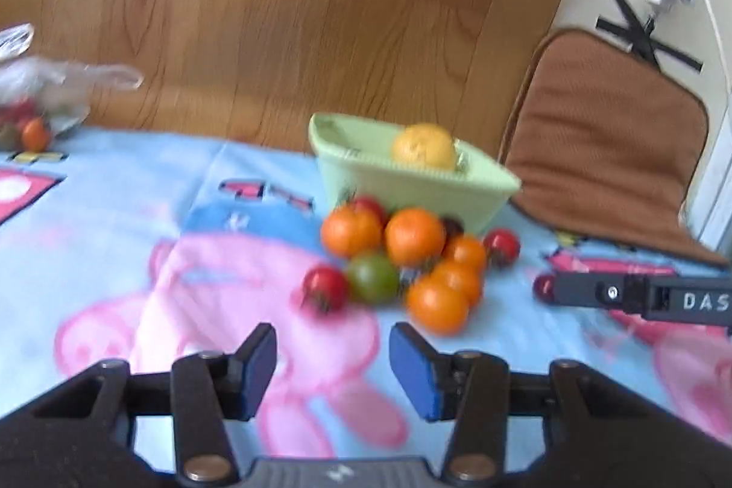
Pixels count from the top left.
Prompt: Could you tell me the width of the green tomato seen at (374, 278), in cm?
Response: 2.8 centimeters

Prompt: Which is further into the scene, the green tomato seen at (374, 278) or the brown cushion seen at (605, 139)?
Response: The brown cushion

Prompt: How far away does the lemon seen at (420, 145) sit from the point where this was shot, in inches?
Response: 16.6 inches

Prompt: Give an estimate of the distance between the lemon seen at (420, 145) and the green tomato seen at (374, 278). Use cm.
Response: 21.8 centimeters

